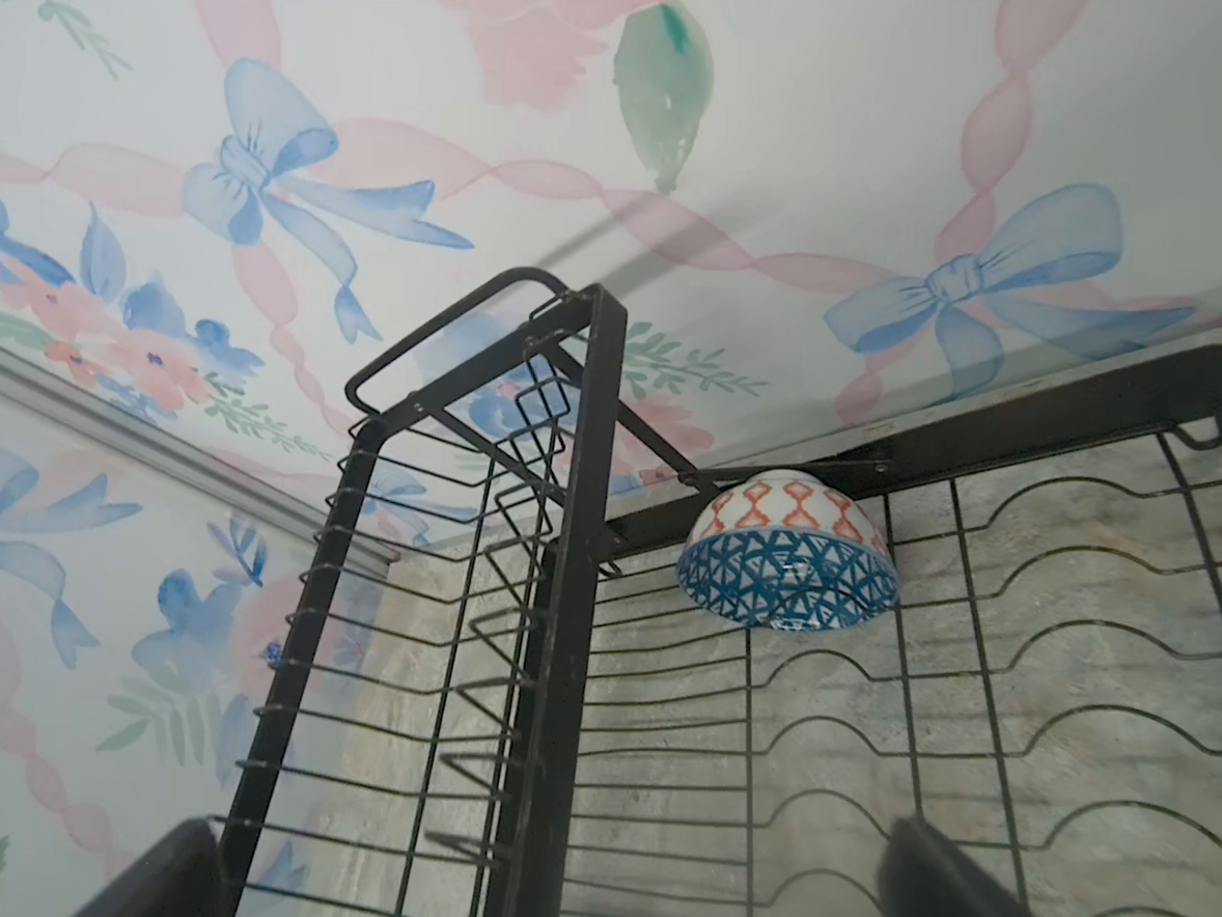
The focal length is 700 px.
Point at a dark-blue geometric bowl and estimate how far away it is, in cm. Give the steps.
Location: (785, 553)
Endpoints: (683, 550), (887, 550)
Apparent size = 887 - 683 = 204 px
Physical size ≈ 10.1 cm
Depth = focal length × physical size / apparent size = 700 × 10.1 / 204 = 34.7 cm
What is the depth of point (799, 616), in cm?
39.1
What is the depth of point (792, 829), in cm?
36.8
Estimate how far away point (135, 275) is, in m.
0.52
